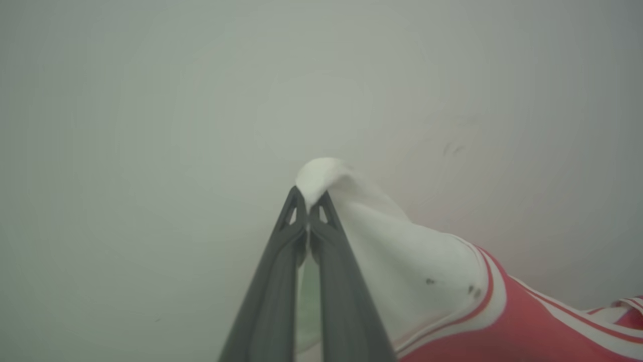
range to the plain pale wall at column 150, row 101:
231 millimeters
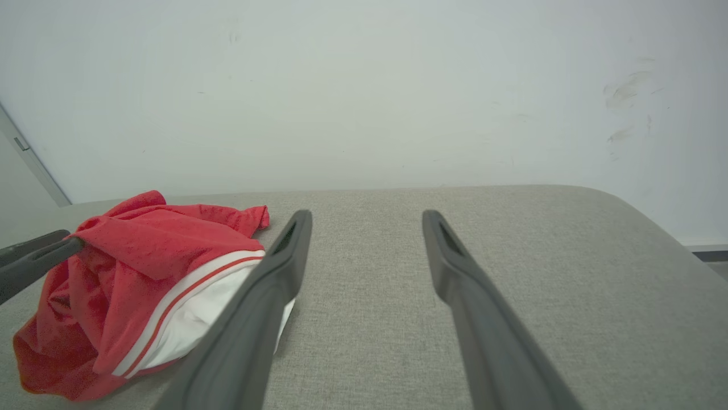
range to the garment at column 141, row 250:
213 millimeters
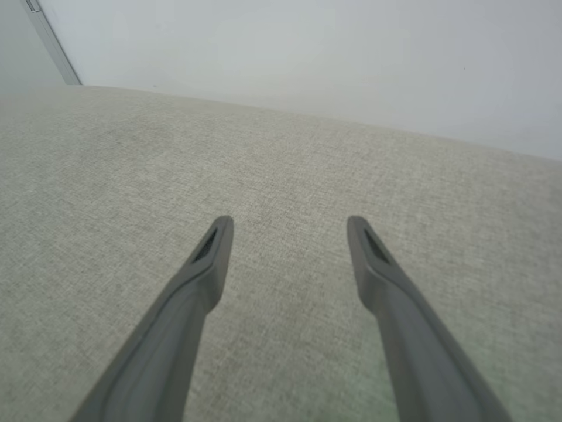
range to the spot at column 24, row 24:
582 millimeters
